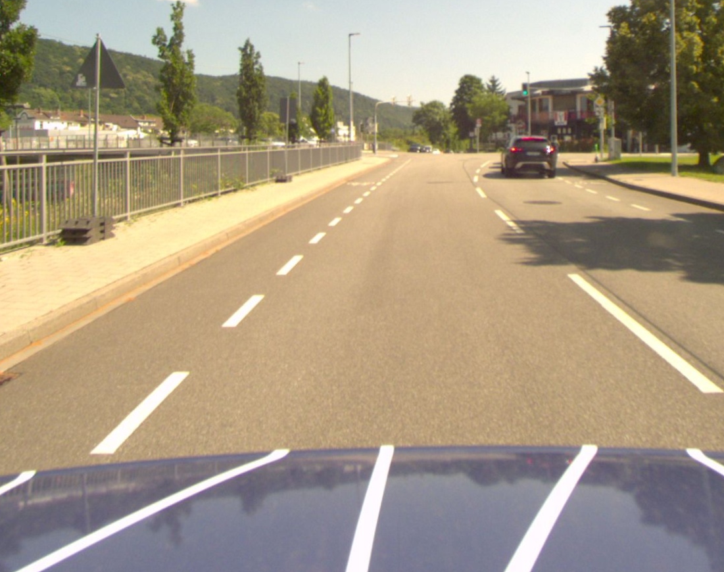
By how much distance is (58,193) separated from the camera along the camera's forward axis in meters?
8.90

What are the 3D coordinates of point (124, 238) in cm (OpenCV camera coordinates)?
(-376, -80, 975)

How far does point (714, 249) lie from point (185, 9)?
14589 millimetres

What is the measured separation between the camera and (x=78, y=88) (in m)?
8.50

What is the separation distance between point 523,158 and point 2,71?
17.3 meters

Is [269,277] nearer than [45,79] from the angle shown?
Yes

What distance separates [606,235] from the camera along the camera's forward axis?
978 cm

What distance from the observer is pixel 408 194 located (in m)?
17.6

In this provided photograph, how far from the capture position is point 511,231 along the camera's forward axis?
10267 mm

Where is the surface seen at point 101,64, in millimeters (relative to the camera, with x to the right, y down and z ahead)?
(-3804, -3208, 8387)

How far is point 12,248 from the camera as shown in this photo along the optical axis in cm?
813

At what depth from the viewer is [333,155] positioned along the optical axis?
3268 cm

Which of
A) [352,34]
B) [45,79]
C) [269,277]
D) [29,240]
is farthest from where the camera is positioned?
[352,34]

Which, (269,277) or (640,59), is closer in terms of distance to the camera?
(269,277)

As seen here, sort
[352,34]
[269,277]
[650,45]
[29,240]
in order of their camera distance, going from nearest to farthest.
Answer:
1. [269,277]
2. [29,240]
3. [650,45]
4. [352,34]

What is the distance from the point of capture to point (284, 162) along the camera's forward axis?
22.3m

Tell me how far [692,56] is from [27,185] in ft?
73.8

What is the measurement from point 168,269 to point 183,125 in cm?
947

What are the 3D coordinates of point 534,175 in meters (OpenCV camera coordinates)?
(7.34, -4.70, 24.83)

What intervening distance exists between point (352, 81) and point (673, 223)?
1313 inches

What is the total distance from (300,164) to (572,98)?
53.7 meters

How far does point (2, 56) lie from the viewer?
29.9ft
